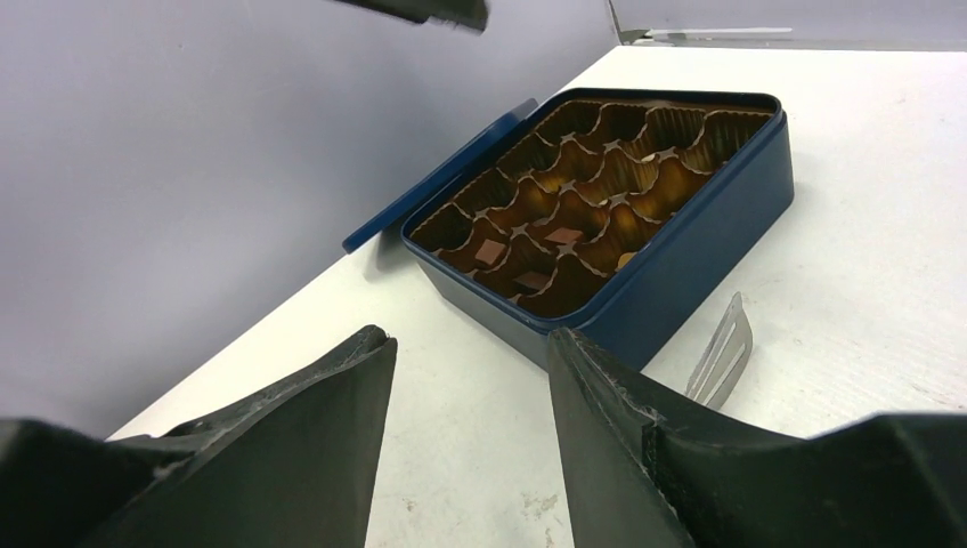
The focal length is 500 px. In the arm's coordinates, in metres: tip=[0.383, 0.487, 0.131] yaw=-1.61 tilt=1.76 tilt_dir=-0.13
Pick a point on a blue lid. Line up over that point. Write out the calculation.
Blue lid: pixel (488, 142)
Going straight down, the gripper lands at: (590, 506)
Gap right in the picture ≈ -0.012 m
Gap up in the picture ≈ 0.252 m
Picture right, in the arm's axes = (cos(yaw), sin(yaw)) = (cos(-1.61), sin(-1.61)) = (-0.039, -0.999)
Picture up, in the arm's axes = (-sin(yaw), cos(yaw)) = (0.999, -0.039)
Move = gap right × picture right + gap up × picture up = -0.012 × (-0.039, -0.999) + 0.252 × (0.999, -0.039) = (0.252, 0.002) m
Goal = tip + move = (0.383, 0.487) + (0.252, 0.002) = (0.635, 0.489) m
Length of the move = √(0.252² + 0.002²) = 0.252 m
Lined up before the move (within 0.02 m)? 0.252 ≥ 0.02, so no
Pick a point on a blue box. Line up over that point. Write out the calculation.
Blue box: pixel (630, 313)
Going straight down, the gripper lands at: (590, 506)
Gap right in the picture ≈ 0.044 m
Gap up in the picture ≈ 0.063 m
Picture right, in the arm's axes = (cos(yaw), sin(yaw)) = (cos(-1.61), sin(-1.61)) = (-0.039, -0.999)
Picture up, in the arm's axes = (-sin(yaw), cos(yaw)) = (0.999, -0.039)
Move = gap right × picture right + gap up × picture up = 0.044 × (-0.039, -0.999) + 0.063 × (0.999, -0.039) = (0.061, -0.046) m
Goal = tip + move = (0.383, 0.487) + (0.061, -0.046) = (0.444, 0.441) m
Length of the move = √(0.061² + (-0.046)²) = 0.076 m
Lined up before the move (within 0.02 m)? 0.076 ≥ 0.02, so no
